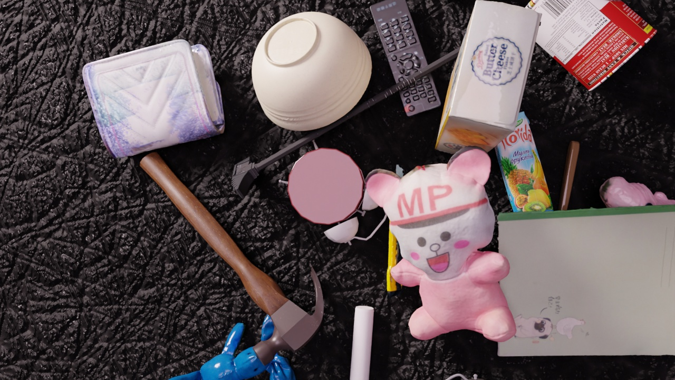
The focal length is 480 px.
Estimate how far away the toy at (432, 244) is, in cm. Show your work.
Endpoints: (456, 152), (504, 341)
Real size ≈ 21.4 cm
Size in the image = sqrt((504 - 456)^2 + (341 - 152)^2) = 195 px
Depth = focal length * real size / size in the image = 480 * 21.4 / 195 = 52.7 cm
